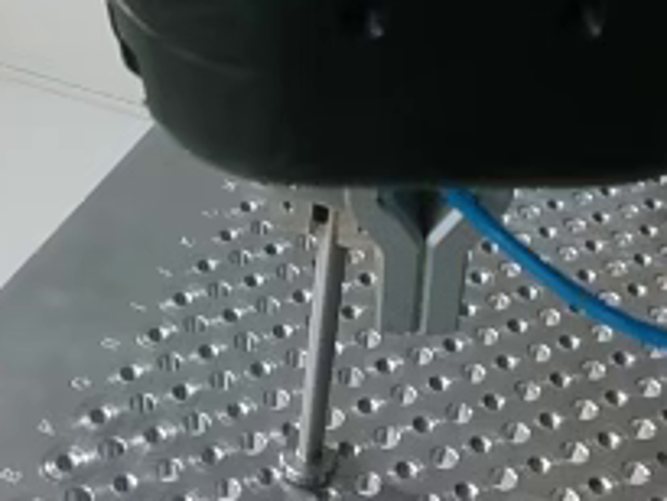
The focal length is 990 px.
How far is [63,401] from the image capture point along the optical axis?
1.080 feet

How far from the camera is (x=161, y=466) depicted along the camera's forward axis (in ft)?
1.036

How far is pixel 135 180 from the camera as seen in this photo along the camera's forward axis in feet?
1.373

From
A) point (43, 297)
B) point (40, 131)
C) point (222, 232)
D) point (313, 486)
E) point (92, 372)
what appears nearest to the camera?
point (313, 486)

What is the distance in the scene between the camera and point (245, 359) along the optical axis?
0.350m

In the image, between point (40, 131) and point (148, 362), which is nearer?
point (148, 362)

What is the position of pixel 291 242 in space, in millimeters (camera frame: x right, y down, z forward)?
(-17, -3, 398)

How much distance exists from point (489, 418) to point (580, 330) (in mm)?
60

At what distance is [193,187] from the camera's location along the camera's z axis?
418mm

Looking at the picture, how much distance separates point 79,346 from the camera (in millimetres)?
347

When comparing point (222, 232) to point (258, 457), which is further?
point (222, 232)

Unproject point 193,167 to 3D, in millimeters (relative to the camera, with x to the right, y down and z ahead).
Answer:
(-61, -36, 428)

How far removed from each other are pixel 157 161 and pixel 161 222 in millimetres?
41

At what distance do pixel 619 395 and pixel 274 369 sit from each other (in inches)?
4.89

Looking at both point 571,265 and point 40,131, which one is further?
point 40,131

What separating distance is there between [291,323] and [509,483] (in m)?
0.097

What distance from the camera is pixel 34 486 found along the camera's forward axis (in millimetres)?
304

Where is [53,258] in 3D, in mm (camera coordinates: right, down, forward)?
(-107, 3, 379)

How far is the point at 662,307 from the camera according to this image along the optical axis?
389 mm

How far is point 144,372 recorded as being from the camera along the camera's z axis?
1.121 feet

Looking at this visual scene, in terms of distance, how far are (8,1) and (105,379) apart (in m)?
1.350

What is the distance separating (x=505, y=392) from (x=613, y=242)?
0.337 feet

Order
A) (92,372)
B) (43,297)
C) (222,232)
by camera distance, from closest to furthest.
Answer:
(92,372) → (43,297) → (222,232)
